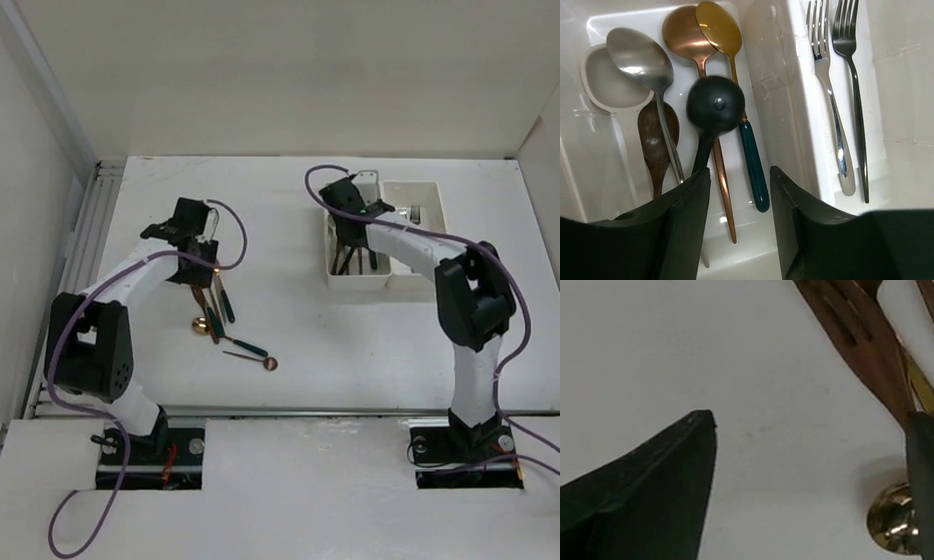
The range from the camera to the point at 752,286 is 21.0 centimetres.
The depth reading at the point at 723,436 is 24.8 centimetres.
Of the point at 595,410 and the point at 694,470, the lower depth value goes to the point at 694,470.
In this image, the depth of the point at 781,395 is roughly 23.0 centimetres.
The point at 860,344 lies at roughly 20.2 centimetres from the camera.
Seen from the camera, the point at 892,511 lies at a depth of 22.4 centimetres.
